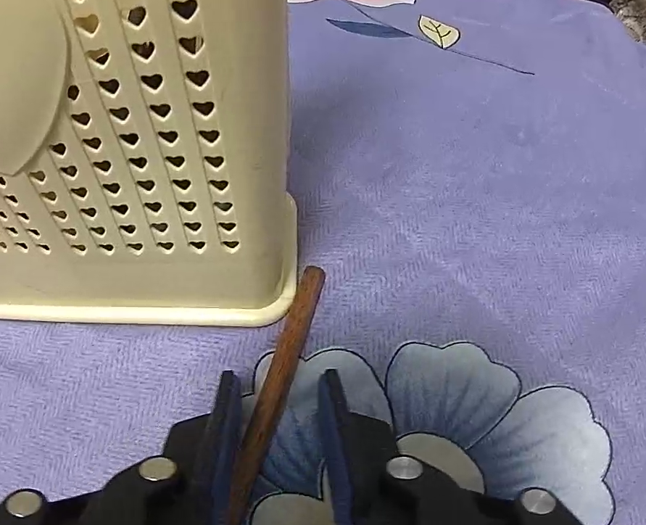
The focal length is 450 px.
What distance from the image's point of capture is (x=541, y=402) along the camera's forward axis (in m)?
0.125

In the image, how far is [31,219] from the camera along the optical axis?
101mm

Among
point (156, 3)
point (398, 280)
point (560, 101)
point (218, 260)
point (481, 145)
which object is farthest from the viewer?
point (560, 101)

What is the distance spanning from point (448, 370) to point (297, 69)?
0.630 ft

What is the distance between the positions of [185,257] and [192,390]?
0.042 meters

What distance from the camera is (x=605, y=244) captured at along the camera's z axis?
165 mm

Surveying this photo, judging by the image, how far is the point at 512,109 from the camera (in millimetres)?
225

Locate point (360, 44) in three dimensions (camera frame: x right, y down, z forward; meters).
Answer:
(0.027, -0.143, 0.269)

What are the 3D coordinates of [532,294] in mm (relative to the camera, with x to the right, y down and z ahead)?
(77, 11, 151)

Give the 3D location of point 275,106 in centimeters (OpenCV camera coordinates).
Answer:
(-0.9, -3.2, 8.7)

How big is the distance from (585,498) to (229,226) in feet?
0.432

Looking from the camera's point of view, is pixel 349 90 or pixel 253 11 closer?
pixel 253 11

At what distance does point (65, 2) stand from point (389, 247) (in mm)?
132

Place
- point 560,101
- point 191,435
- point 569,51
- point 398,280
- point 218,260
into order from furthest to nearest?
point 569,51, point 560,101, point 398,280, point 218,260, point 191,435

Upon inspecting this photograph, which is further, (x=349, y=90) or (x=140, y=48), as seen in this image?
(x=349, y=90)

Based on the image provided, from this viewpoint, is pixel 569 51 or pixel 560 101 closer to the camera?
pixel 560 101

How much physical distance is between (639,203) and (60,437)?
261mm

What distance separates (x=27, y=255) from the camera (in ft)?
0.378

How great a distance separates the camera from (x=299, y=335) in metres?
0.138

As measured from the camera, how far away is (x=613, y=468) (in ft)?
0.356

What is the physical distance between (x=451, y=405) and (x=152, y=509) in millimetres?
92

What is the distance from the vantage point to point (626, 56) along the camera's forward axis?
10.69 inches

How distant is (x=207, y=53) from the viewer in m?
0.070
